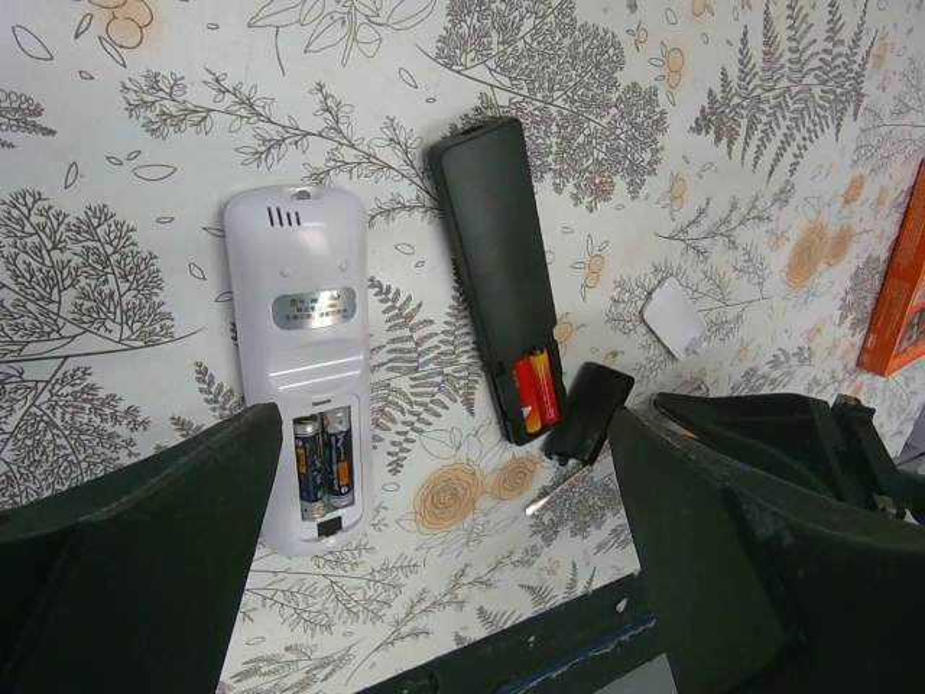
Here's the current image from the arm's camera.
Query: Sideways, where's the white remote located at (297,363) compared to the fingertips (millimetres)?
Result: Best guess: 50 millimetres to the left.
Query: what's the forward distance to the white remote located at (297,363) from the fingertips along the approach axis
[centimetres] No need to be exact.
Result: Roughly 3 centimetres.
